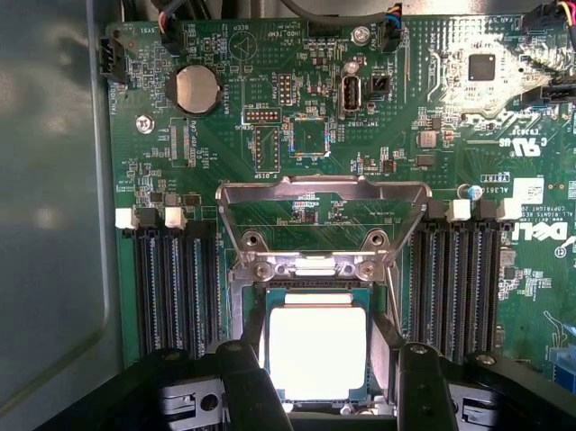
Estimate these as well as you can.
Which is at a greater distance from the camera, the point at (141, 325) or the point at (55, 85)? The point at (141, 325).
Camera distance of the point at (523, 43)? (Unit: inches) 5.9 inches.
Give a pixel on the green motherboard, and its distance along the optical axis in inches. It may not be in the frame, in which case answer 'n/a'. (233, 135), 6.1 inches
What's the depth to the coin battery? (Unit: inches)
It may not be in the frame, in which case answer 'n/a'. 5.9 inches.
